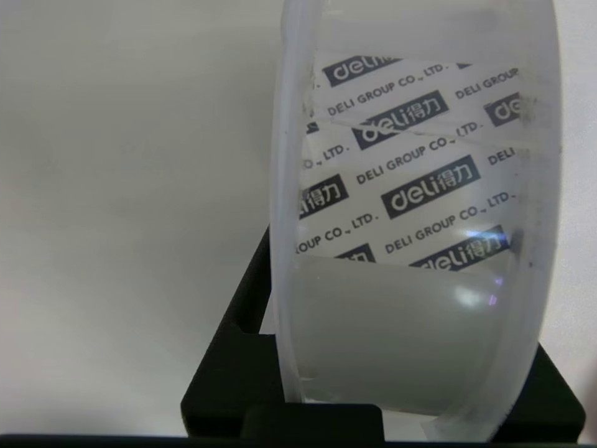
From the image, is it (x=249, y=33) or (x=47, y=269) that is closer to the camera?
(x=249, y=33)

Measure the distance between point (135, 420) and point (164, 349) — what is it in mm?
42

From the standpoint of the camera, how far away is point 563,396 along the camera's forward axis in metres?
0.065

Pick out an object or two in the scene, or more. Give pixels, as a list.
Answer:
- spool (413,218)

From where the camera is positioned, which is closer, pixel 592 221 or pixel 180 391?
pixel 592 221

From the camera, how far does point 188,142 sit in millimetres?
153

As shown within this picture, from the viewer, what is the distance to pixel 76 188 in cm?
15.9

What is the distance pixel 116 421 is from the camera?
19.1 cm

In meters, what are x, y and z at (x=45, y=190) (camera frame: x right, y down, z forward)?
(-0.097, -0.013, 0.160)

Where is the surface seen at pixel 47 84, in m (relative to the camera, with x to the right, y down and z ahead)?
(-0.089, -0.050, 0.148)

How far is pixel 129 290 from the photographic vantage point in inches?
6.73

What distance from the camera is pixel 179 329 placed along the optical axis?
17.6 cm

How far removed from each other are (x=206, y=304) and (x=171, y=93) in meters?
0.084

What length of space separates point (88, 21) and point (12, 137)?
52 mm

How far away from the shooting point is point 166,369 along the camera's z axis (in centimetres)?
18.2

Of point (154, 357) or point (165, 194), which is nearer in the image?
point (165, 194)

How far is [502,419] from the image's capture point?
6.3 cm

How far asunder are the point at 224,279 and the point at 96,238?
0.174 feet
